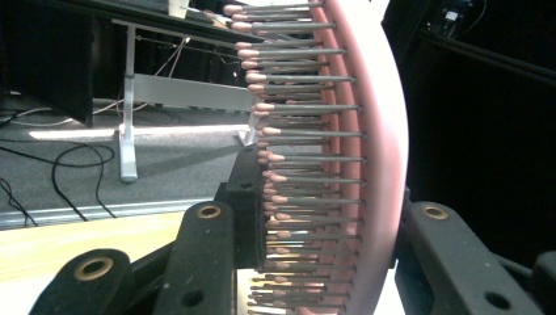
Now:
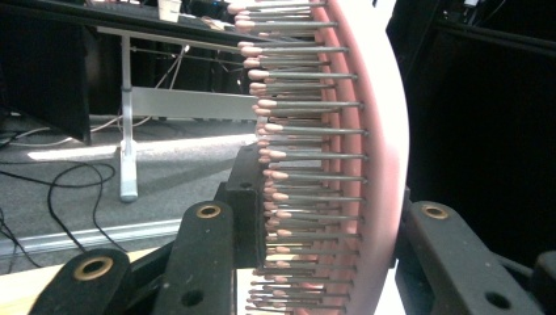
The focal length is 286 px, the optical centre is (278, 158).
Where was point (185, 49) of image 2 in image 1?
[186, 40]
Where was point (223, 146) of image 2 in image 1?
[217, 134]
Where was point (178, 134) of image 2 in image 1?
[174, 121]
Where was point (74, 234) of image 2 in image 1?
[79, 209]
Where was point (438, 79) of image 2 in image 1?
[419, 84]
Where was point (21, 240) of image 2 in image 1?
[30, 213]
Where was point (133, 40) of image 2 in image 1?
[138, 30]
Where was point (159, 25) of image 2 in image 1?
[172, 22]
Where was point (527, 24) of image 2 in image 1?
[495, 42]
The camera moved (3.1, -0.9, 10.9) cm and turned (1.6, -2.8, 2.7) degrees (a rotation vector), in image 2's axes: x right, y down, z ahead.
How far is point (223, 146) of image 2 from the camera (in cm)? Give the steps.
Same point in image 1: (217, 134)
Lens distortion: small
Without the rotation = (217, 134) rotated by (-1.6, 2.8, -2.7) degrees = (231, 145)
Disparity in x = 231 − 223 = 8 px, too small to triangulate
Estimated depth ≈ 188.7 cm
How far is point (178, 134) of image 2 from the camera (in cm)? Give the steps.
Same point in image 1: (174, 121)
Lens distortion: small
Without the rotation = (174, 121) rotated by (-1.6, 2.8, -2.7) degrees = (188, 134)
Disparity in x = 188 − 178 = 10 px
Pixels from centre = 188 − 278 = -90 px
Depth = (focal length × move right − pixels from centre × move ahead) ÷ disparity = (286 × 3.1 − (-90) × 10.9) ÷ 10 = (886.6 − (-981)) ÷ 10 = 1867.6 ÷ 10 = 186.8 cm
